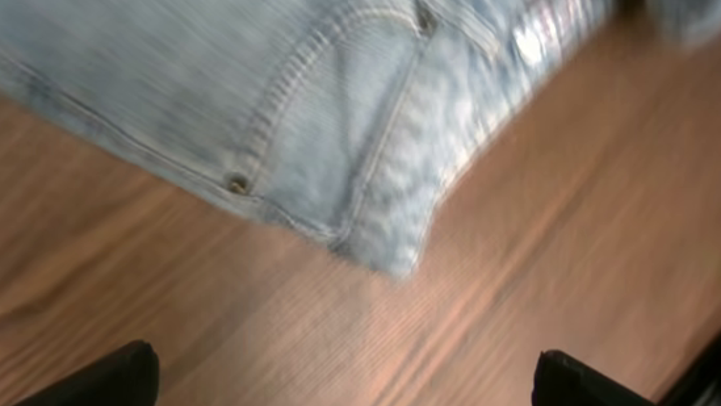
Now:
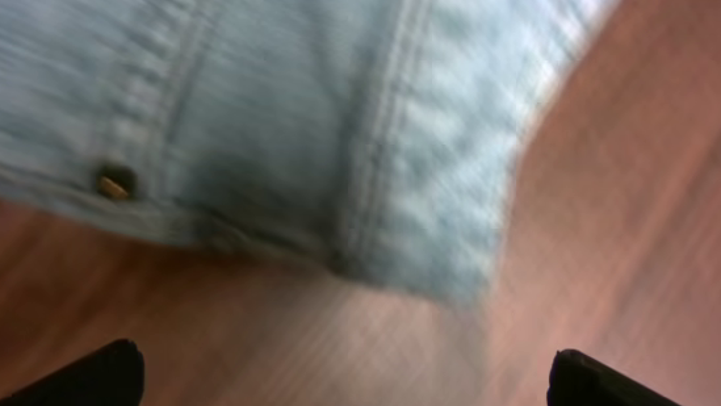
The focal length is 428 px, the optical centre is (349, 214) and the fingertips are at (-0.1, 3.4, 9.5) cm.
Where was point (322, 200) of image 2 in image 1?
[334, 209]
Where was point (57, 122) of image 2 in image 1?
[219, 153]
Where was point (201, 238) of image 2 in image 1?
[270, 220]
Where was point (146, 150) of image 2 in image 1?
[257, 171]
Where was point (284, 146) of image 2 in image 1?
[318, 178]
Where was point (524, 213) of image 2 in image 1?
[443, 235]
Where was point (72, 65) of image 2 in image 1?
[229, 126]
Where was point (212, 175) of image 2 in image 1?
[282, 188]
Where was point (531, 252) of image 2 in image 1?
[444, 258]
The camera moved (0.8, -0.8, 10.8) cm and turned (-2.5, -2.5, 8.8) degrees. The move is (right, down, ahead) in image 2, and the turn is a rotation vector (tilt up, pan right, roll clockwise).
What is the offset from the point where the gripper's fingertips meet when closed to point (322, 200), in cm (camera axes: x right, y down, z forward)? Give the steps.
Same point in image 1: (334, 209)
Lens distortion: small, but there's too little parallax to triangulate reliably
Depth ≈ 12.2 cm
Right of the camera = (x - centre x) * depth / focal length = (322 - 349) * 12.2 / 428 = -0.8 cm
Down from the camera = (y - centre y) * depth / focal length = (200 - 214) * 12.2 / 428 = -0.4 cm
Offset = (right, down, depth) - fingertips = (-0.8, -0.4, 12.2) - (-0.1, 3.4, 9.5) = (-0.7, -3.8, 2.7) cm
Between the fingers? no
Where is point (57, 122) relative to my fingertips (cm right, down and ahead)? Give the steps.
Same point in image 1: (219, 153)
Lens distortion: small
Corrected for the turn = (219, 153) rotated by (2.5, 2.5, -8.8) degrees = (229, 154)
Disparity in x = 229 - 57 = 172 px
Pixels from centre = 229 - 349 = -120 px
Depth = (focal length * move right - pixels from centre * move ahead) / disparity = (428 * 0.8 - (-120) * 10.8) / 172 = (342.4 - (-1296)) / 172 = 1638.4 / 172 = 9.5 cm
Right of the camera = (x - centre x) * depth / focal length = (57 - 349) * 9.5 / 428 = -6.5 cm
Down from the camera = (y - centre y) * depth / focal length = (122 - 214) * 9.5 / 428 = -2.0 cm
Offset = (right, down, depth) - fingertips = (-6.5, -2.0, 9.5) - (-0.1, 3.4, 9.5) = (-6.4, -5.4, 0.0) cm
Between the fingers? no
